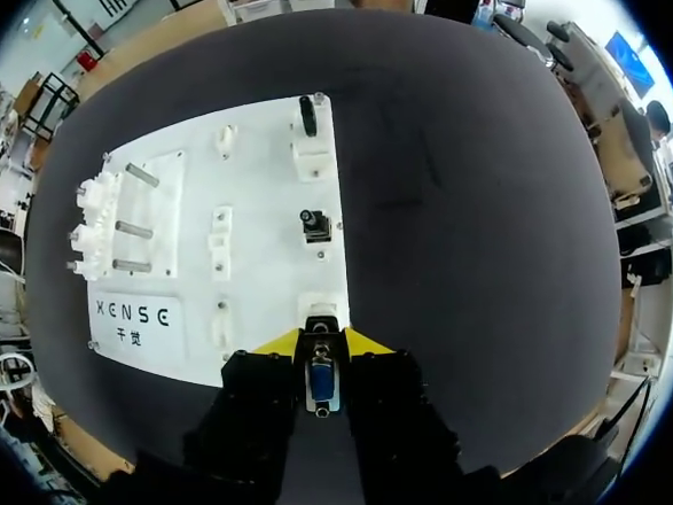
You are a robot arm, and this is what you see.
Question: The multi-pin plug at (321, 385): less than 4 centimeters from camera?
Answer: no

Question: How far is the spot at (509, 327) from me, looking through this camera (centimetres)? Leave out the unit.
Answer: 17.2

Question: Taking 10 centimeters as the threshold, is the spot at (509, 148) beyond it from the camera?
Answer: yes

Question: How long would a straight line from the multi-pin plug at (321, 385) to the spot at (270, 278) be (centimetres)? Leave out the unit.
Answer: 10.1

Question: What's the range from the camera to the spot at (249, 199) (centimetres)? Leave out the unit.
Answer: 18.0

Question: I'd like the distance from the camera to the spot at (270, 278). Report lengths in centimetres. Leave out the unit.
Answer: 17.2

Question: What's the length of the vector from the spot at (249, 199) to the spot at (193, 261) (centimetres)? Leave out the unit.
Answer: 6.9

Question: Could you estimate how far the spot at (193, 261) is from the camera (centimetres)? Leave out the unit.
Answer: 17.3

